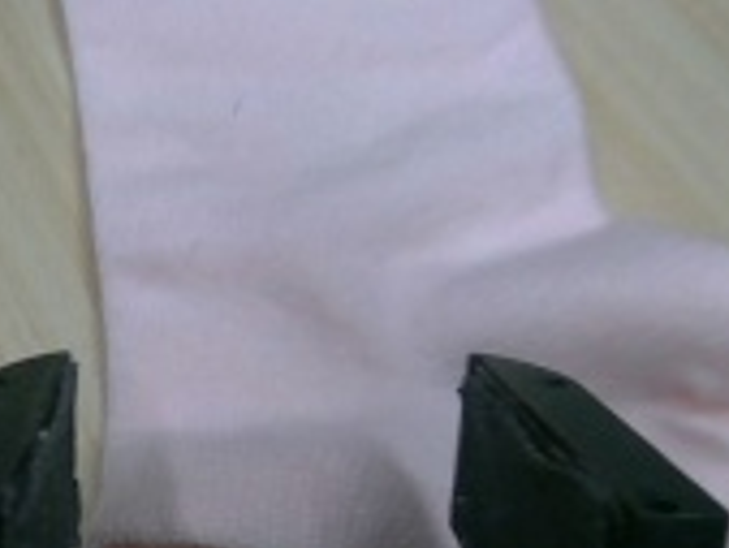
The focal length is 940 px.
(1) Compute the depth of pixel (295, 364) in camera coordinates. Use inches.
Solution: approximately 5.4 inches
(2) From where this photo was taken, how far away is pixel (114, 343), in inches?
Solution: approximately 5.3 inches
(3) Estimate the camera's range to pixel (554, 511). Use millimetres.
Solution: approximately 78 millimetres
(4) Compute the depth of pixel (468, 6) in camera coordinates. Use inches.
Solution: approximately 7.0 inches
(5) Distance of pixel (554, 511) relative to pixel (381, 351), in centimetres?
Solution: approximately 6.4 centimetres
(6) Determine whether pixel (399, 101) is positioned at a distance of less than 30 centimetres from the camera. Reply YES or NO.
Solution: YES
